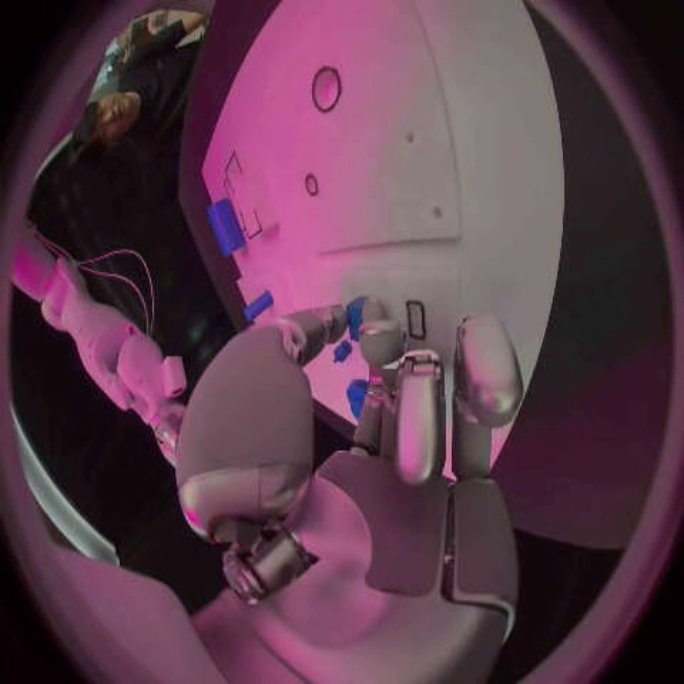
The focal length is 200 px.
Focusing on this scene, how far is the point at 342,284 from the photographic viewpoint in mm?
149

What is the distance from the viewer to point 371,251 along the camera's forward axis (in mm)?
121

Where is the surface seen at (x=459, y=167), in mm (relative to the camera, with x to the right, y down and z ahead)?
(53, -64, 65)

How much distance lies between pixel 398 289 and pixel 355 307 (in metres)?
0.03

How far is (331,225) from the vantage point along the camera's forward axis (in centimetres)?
12.3

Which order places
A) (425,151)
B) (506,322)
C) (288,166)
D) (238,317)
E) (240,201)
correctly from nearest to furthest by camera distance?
(425,151) → (506,322) → (288,166) → (240,201) → (238,317)

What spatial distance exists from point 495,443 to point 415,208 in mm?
167

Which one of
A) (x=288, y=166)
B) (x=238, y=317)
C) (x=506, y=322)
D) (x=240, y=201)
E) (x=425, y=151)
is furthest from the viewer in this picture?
(x=238, y=317)

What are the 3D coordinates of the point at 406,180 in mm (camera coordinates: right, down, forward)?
(31, -63, 78)

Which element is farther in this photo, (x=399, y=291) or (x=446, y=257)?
(x=399, y=291)

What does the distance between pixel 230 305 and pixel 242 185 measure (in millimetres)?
416

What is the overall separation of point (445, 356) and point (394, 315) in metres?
0.04

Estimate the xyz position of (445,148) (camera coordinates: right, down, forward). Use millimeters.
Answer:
(44, -68, 60)

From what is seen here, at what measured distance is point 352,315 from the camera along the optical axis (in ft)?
0.42

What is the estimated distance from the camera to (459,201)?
2.84 inches

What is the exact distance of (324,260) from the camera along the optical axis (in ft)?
0.50

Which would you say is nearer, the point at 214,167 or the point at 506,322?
the point at 506,322

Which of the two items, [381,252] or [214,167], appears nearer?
[381,252]

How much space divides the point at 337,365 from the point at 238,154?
208 millimetres

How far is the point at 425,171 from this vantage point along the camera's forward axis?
71 millimetres

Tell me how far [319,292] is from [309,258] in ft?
0.09

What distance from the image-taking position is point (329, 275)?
15.6 cm

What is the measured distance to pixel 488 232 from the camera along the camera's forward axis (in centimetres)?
7.2
